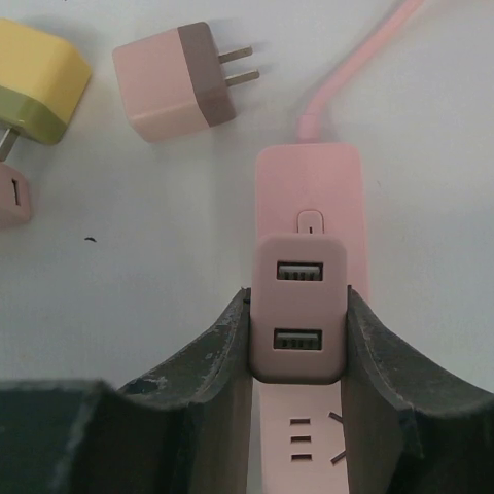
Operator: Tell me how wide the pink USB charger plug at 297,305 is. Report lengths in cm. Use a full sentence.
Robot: For the pink USB charger plug at 297,305, the width is 2.5 cm.
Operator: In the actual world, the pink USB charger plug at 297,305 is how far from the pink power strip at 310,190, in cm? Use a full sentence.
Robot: The pink power strip at 310,190 lies at a distance from the pink USB charger plug at 297,305 of about 7.4 cm.
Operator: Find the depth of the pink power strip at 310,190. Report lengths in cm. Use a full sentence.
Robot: Seen from the camera, the pink power strip at 310,190 lies at a depth of 18.0 cm.
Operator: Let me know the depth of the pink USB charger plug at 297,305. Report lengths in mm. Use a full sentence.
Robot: The pink USB charger plug at 297,305 has a depth from the camera of 117 mm.
